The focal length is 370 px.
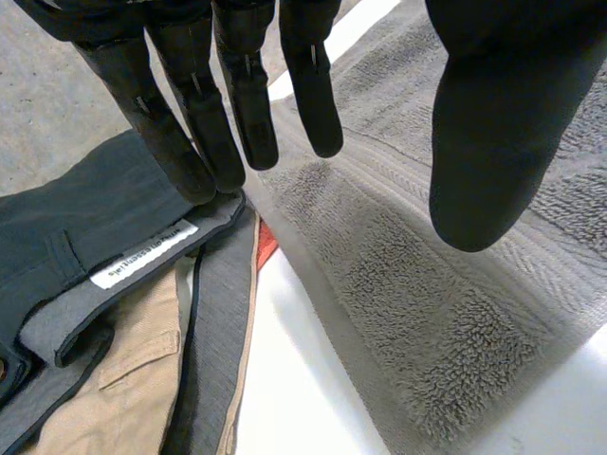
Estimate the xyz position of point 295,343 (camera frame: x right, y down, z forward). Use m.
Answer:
(-0.005, 0.061, 0.201)

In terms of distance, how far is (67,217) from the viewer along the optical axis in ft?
0.875

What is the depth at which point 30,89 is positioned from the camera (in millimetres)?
492

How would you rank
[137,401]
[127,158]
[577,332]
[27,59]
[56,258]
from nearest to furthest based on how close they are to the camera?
[577,332] < [137,401] < [56,258] < [127,158] < [27,59]

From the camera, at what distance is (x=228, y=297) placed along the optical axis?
0.250 m

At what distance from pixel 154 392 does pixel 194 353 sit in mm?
40

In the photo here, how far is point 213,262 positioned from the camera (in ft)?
0.886

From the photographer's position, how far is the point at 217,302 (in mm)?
249

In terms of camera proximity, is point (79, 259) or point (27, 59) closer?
point (79, 259)

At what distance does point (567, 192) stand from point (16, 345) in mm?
294

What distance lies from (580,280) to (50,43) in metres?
0.613

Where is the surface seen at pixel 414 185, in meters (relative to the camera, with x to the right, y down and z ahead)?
(0.061, -0.025, 0.204)

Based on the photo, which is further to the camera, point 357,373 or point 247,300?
point 247,300

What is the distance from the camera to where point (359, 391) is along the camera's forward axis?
16.0 cm

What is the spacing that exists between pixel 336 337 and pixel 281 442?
53 millimetres

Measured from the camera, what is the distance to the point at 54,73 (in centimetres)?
49.5

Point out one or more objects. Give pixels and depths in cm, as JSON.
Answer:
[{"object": "white label", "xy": [142, 257], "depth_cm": 23.9}, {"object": "dark garment", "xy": [56, 227], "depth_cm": 25.6}]

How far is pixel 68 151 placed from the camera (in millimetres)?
537
